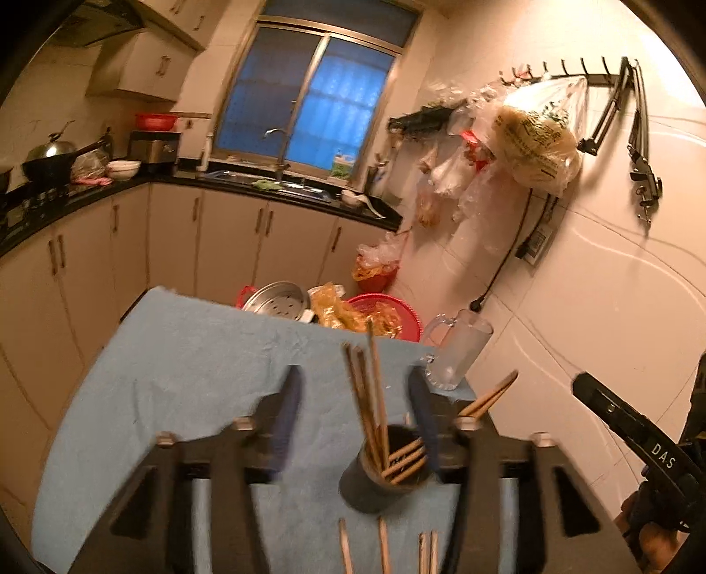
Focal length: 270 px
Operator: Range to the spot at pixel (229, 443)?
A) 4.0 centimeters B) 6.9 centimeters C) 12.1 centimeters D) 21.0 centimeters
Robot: B) 6.9 centimeters
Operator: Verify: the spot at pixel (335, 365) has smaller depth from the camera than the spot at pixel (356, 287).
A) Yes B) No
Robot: A) Yes
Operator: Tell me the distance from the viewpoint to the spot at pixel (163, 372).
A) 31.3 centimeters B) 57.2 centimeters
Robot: A) 31.3 centimeters
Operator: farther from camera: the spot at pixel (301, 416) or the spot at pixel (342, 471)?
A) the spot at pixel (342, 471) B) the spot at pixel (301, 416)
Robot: B) the spot at pixel (301, 416)
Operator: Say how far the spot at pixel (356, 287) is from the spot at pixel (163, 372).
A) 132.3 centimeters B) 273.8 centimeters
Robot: A) 132.3 centimeters
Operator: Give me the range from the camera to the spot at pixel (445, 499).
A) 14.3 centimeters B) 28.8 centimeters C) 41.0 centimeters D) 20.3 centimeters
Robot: B) 28.8 centimeters
